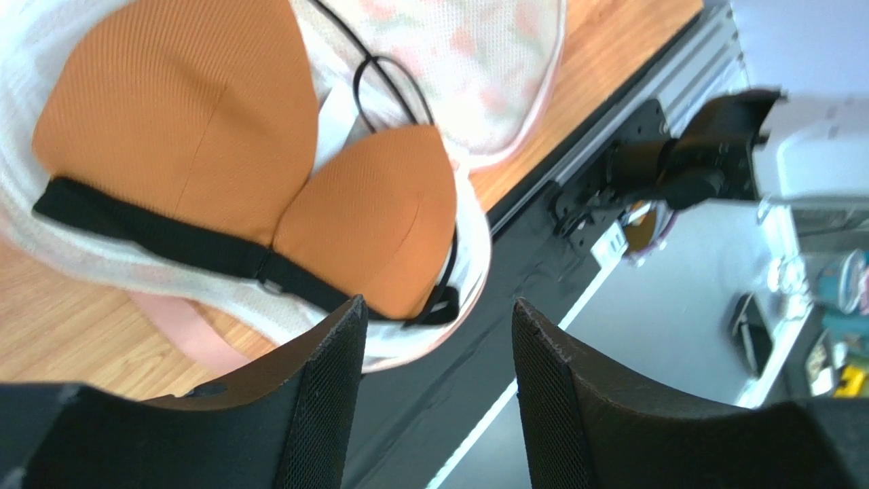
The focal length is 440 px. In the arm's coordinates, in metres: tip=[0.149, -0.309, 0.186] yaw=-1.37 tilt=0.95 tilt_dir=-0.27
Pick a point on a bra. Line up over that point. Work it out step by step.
Bra: at (194, 112)
Going straight down, the gripper lands at: (312, 264)
Gap right in the image ≈ -0.063 m
Gap up in the image ≈ 0.084 m
Image right, in the arm's axes = (cos(yaw), sin(yaw)) = (cos(-1.37), sin(-1.37)) = (0.199, -0.980)
Image up, in the arm's axes = (-sin(yaw), cos(yaw)) = (0.980, 0.199)
Move = gap right · image right + gap up · image up = -0.063 · (0.199, -0.980) + 0.084 · (0.980, 0.199) = (0.070, 0.078) m
Target = tip + move = (0.149, -0.309) + (0.070, 0.078) = (0.219, -0.231) m
Distance to move = √(0.070² + 0.078²) = 0.105 m
Lined up to begin with (within 0.02 m)? 0.105 ≥ 0.02, so no
